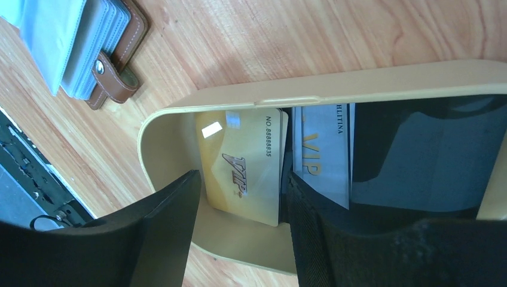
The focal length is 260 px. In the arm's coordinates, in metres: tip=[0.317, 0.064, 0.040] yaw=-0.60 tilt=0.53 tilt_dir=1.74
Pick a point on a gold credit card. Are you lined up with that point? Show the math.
Gold credit card: at (238, 134)
Going straight down, the gripper lands at: (243, 173)
Error right in the picture ≈ -0.003 m
Error up in the picture ≈ 0.025 m
Picture right, in the arm's axes = (cos(yaw), sin(yaw)) = (cos(-0.60), sin(-0.60)) = (0.825, -0.565)
Picture up, in the arm's axes = (-sin(yaw), cos(yaw)) = (0.565, 0.825)
Move = error right × picture right + error up × picture up = -0.003 × (0.825, -0.565) + 0.025 × (0.565, 0.825) = (0.012, 0.022) m
New position = tip + move = (0.317, 0.064) + (0.012, 0.022) = (0.329, 0.086) m
Distance to move = √(0.012² + 0.022²) = 0.025 m
Lined up (within 0.02 m)? 0.025 ≥ 0.02, so no
